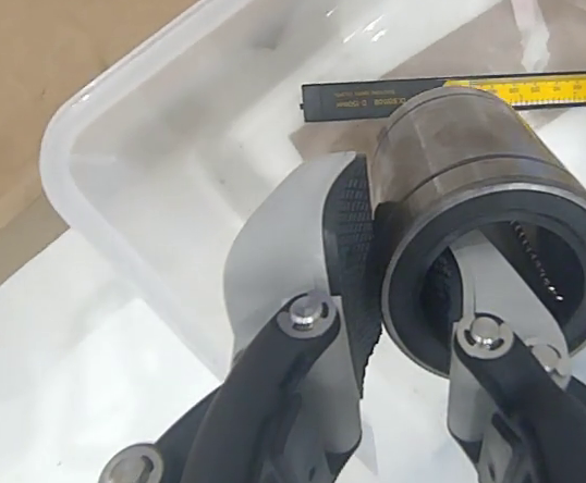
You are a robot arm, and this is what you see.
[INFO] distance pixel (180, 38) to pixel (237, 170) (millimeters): 102
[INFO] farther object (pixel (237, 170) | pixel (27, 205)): pixel (237, 170)
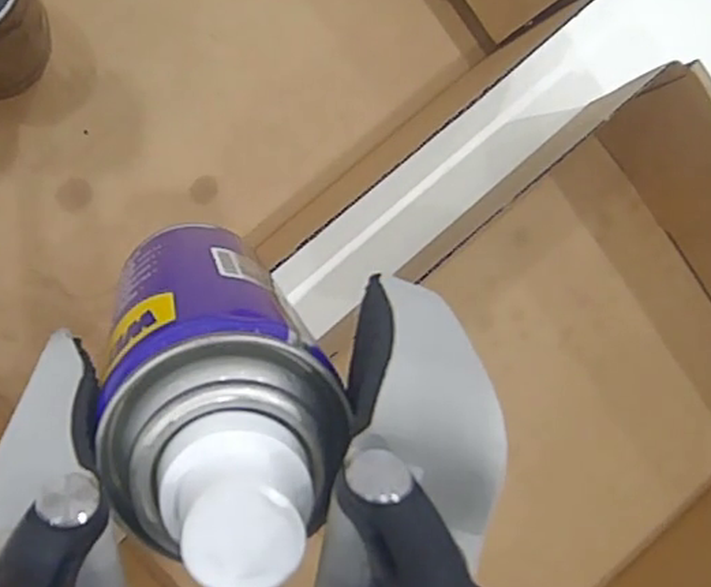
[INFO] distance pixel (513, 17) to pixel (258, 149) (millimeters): 124
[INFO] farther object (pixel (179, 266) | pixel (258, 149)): pixel (258, 149)
